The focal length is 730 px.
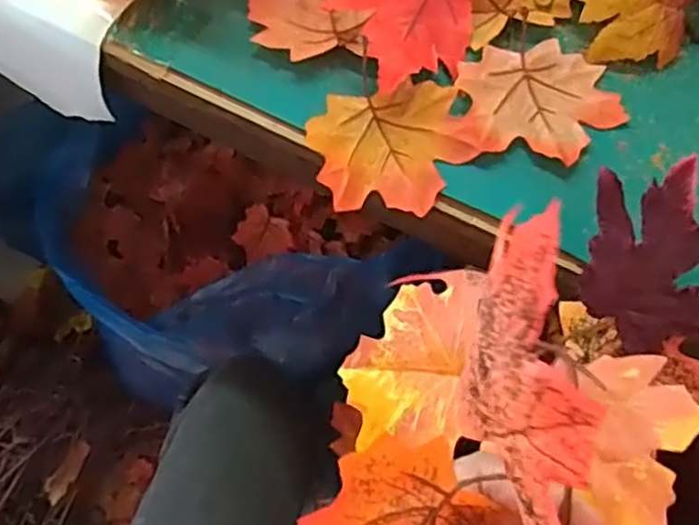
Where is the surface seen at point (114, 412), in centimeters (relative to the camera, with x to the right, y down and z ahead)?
(-31.1, 19.8, 98.2)

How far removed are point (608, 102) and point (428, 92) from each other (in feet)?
0.343

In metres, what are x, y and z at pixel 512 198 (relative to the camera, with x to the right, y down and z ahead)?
(0.087, -0.035, 0.391)

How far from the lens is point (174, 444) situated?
0.596m

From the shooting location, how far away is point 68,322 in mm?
1077

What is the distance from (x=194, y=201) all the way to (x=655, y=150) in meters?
0.739

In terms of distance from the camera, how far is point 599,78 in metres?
0.424

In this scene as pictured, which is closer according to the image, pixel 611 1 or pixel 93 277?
pixel 611 1

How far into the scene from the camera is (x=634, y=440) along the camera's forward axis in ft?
0.827

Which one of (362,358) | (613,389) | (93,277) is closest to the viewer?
(613,389)

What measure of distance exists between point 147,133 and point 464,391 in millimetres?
863

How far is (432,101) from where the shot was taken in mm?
408

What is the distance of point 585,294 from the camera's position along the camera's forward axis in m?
0.328

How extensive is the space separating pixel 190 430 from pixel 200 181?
500 millimetres

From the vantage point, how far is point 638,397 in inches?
10.19

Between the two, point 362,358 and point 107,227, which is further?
point 107,227

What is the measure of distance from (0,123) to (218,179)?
0.944ft

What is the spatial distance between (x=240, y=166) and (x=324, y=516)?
85.0 cm

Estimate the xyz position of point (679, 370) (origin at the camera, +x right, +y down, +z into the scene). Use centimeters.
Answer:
(15.8, 5.2, 34.5)

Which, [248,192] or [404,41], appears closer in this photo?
[404,41]

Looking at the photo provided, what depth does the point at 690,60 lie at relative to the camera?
430 millimetres

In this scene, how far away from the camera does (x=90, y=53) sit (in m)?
0.448

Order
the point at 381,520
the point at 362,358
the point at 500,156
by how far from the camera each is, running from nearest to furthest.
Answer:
the point at 381,520 → the point at 362,358 → the point at 500,156
